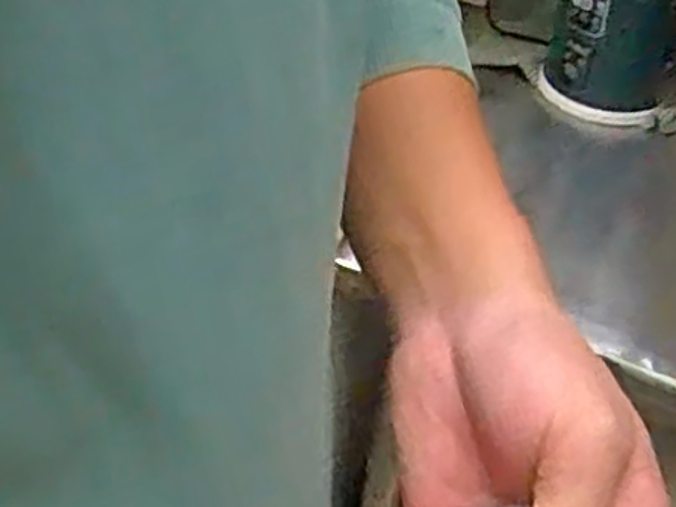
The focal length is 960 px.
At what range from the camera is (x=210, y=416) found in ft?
0.847

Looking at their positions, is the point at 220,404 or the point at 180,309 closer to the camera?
the point at 180,309

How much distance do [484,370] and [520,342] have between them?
0.015m

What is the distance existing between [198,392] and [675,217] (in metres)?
1.050

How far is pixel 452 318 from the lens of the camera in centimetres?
32.8

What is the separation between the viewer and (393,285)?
356 mm

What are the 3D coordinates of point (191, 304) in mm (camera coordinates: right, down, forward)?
(-35, 12, 238)

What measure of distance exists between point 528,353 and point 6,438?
15.2 centimetres

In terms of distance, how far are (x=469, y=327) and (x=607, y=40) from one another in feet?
2.918

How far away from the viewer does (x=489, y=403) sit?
298 mm

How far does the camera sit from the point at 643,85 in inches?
43.50

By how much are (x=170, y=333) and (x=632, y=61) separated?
3.244 ft

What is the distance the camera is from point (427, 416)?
32.1 cm

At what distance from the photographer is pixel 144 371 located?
0.780 feet

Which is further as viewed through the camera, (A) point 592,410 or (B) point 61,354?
(A) point 592,410

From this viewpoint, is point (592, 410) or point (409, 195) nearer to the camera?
point (592, 410)

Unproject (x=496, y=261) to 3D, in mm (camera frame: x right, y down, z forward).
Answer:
(56, 2, 332)

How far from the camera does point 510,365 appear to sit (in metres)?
0.299

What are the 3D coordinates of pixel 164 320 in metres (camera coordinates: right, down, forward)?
(-0.041, 0.015, 0.234)

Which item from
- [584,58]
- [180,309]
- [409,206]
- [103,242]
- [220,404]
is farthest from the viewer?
[584,58]

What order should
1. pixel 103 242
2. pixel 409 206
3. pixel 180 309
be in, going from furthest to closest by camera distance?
pixel 409 206, pixel 180 309, pixel 103 242

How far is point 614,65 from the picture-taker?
1120 millimetres

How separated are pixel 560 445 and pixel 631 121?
92.2 centimetres
